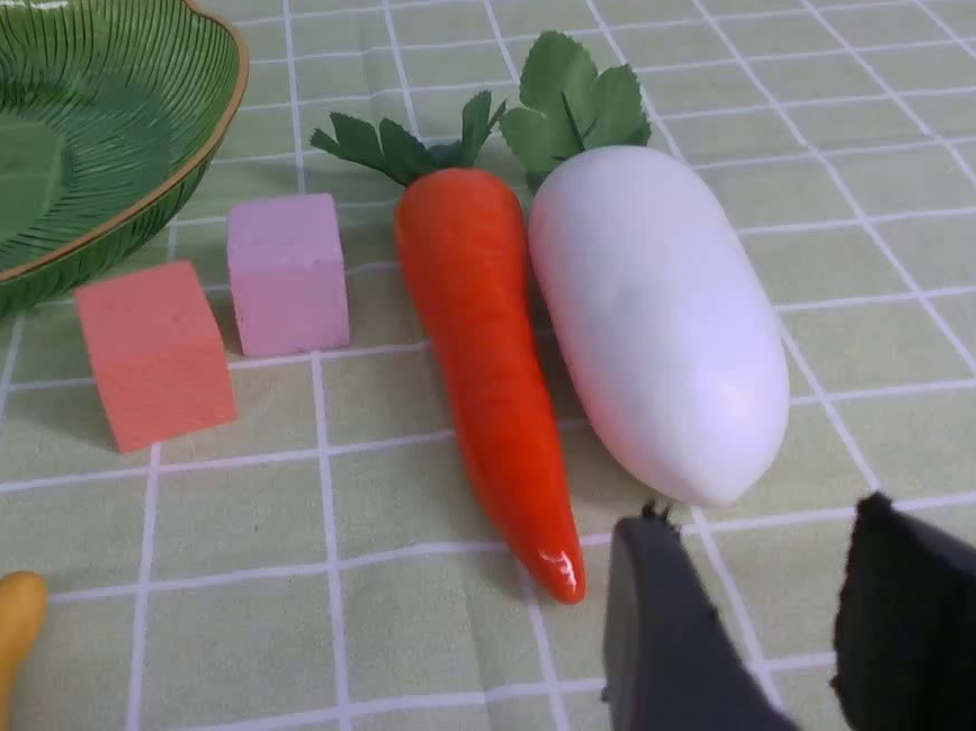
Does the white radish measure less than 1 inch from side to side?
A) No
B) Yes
A
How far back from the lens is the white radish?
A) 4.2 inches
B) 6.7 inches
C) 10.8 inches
C
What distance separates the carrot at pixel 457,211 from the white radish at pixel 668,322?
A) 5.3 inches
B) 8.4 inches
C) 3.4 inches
C
